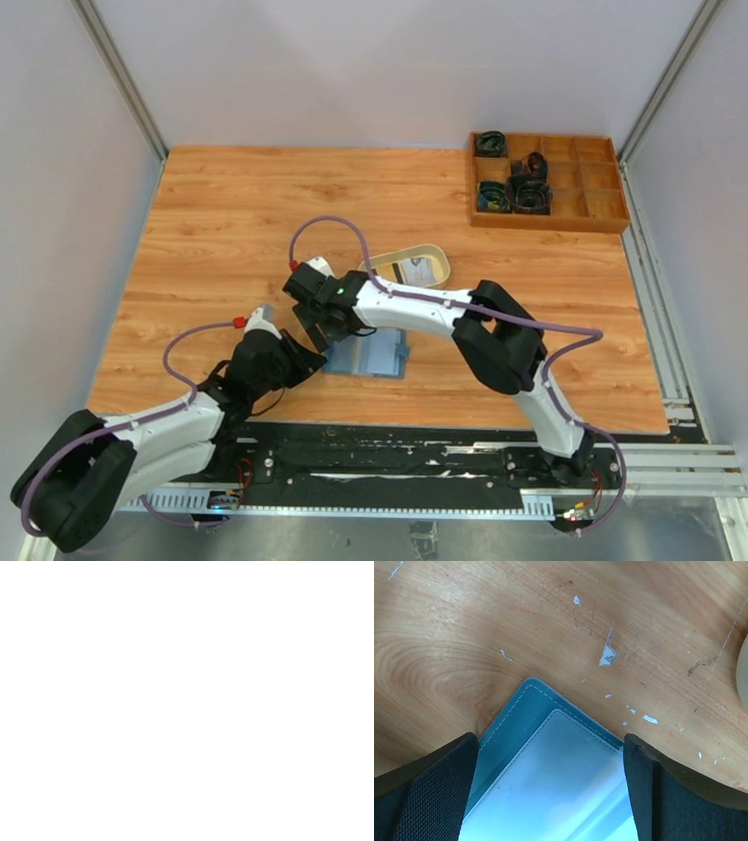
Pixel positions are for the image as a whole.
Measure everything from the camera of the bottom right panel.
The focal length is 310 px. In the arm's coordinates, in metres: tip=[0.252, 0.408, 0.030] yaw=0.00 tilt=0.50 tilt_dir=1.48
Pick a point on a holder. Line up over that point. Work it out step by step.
Holder: pixel (548, 778)
Spot straight below the gripper: (549, 736)
Error right in the picture ≈ -0.001 m
Error up in the picture ≈ -0.025 m
Picture right, in the arm's axes = (cos(yaw), sin(yaw)) = (cos(0.00), sin(0.00)) = (1.000, 0.000)
Picture up, in the arm's axes = (-sin(yaw), cos(yaw)) = (0.000, 1.000)
Move = error right * picture right + error up * picture up = -0.001 * (1.000, 0.000) + (-0.025) * (0.000, 1.000) = (-0.001, -0.025) m
Target = tip + move = (0.252, 0.408) + (-0.001, -0.025) = (0.251, 0.383) m
Length of the move = sqrt((-0.001)^2 + (-0.025)^2) = 0.025 m
Lined up already (within 0.02 m)? 0.025 >= 0.02, so no
